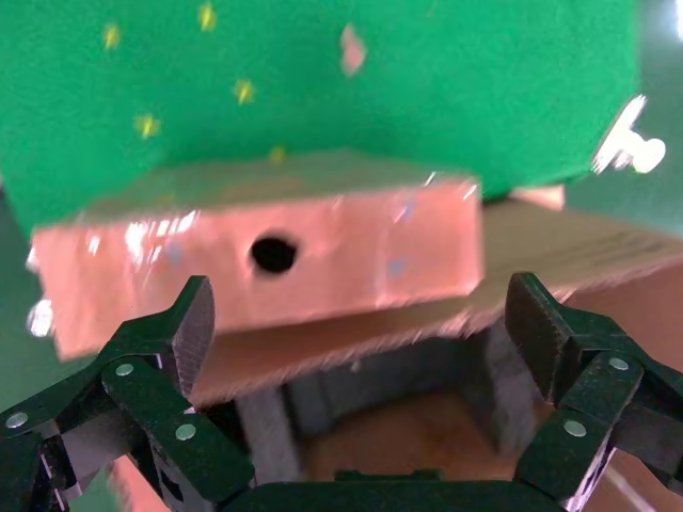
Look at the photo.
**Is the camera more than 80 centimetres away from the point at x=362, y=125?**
no

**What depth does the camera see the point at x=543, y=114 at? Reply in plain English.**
42.9 centimetres or so.

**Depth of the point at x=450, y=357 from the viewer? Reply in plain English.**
The depth is 49.8 centimetres.

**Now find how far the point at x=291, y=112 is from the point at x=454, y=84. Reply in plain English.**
Roughly 14.4 centimetres in a straight line.

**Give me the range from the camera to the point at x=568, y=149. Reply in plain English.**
It's about 44.2 centimetres away.

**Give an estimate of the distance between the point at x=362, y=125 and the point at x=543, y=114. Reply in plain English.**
Roughly 16.8 centimetres in a straight line.

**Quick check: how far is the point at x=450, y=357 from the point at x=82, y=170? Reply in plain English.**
About 39.9 centimetres.

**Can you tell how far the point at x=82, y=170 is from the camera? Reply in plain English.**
Its depth is about 39.3 centimetres.

